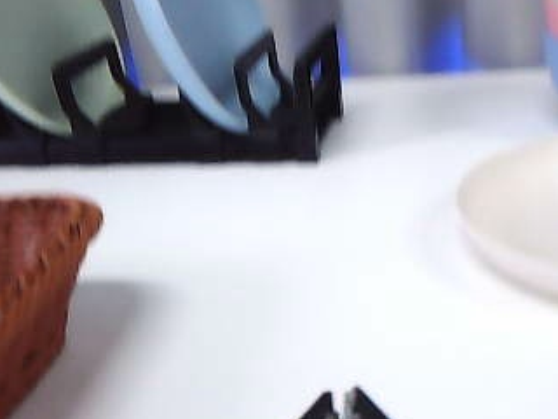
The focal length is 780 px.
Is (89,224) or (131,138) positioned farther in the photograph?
(131,138)

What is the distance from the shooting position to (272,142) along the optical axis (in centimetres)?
59.8

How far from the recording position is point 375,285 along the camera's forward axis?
1.373 feet

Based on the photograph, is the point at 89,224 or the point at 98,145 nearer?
the point at 89,224

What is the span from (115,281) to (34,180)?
205mm

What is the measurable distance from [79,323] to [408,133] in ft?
1.061

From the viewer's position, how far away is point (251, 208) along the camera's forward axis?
1.752ft

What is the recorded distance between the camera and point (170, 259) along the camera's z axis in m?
0.478

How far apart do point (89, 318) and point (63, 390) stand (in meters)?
0.063

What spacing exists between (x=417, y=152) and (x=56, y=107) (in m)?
0.289

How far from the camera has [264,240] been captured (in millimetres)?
486

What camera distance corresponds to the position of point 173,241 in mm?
499

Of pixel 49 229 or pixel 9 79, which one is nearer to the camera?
pixel 49 229

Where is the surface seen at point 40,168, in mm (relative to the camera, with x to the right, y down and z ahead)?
(-190, -32, 653)

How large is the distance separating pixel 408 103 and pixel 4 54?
334 mm

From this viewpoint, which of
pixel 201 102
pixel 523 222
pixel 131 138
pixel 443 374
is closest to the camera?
pixel 443 374

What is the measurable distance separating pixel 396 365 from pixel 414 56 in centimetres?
51.0

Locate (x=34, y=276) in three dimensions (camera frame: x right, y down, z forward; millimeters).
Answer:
(-99, 28, 328)

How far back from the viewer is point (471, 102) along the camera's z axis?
2.263ft

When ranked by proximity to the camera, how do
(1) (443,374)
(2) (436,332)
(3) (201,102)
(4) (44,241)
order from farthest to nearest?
1. (3) (201,102)
2. (4) (44,241)
3. (2) (436,332)
4. (1) (443,374)

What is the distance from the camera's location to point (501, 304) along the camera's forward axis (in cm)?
38.3

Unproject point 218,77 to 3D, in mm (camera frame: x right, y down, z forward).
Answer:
(-46, -101, 622)

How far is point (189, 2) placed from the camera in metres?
0.634
